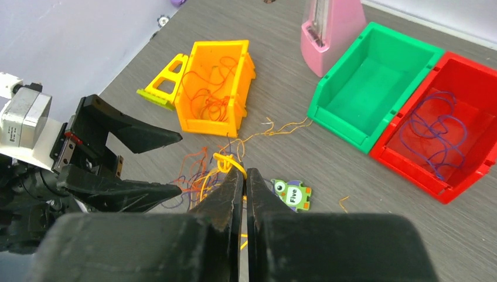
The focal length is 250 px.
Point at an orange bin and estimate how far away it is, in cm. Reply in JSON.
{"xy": [218, 74], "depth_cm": 56.5}
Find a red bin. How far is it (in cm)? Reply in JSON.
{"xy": [450, 104], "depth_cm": 40.7}
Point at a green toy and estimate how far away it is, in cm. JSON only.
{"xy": [294, 193], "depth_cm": 41.9}
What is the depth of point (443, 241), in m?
0.356
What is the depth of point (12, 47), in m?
0.539
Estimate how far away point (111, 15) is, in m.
0.640
